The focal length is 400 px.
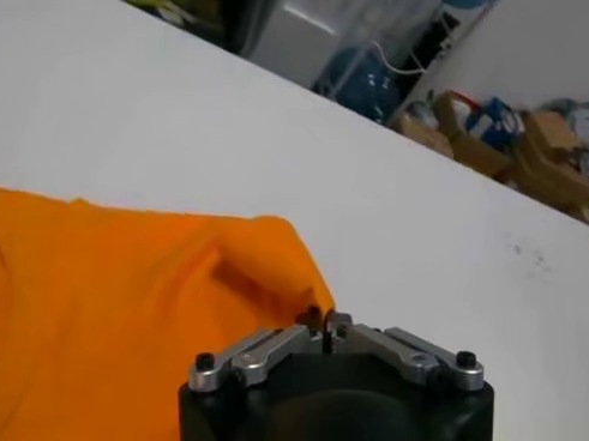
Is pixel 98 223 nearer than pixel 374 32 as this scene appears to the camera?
Yes

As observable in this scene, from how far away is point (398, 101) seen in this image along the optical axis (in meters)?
1.811

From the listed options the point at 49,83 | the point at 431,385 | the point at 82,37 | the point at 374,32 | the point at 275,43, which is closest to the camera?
the point at 431,385

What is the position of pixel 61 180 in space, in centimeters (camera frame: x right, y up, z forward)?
(-17.5, 3.0, 29.9)

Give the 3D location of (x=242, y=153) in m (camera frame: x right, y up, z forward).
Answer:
(-0.053, 0.069, 0.410)

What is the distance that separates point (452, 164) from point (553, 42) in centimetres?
188.2

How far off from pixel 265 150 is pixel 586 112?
2.461 meters

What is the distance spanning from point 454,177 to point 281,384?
0.534 metres

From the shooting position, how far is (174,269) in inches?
11.14

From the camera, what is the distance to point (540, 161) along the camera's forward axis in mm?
2003

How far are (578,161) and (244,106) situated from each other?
2446mm

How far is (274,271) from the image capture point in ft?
0.877

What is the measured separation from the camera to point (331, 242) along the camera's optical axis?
402mm

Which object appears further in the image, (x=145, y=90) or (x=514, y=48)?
(x=514, y=48)

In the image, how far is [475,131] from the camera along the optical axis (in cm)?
220.0

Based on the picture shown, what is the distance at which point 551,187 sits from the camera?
6.779 feet

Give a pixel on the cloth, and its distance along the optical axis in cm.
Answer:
(96,312), 26.0 cm

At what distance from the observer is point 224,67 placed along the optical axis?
0.477 meters
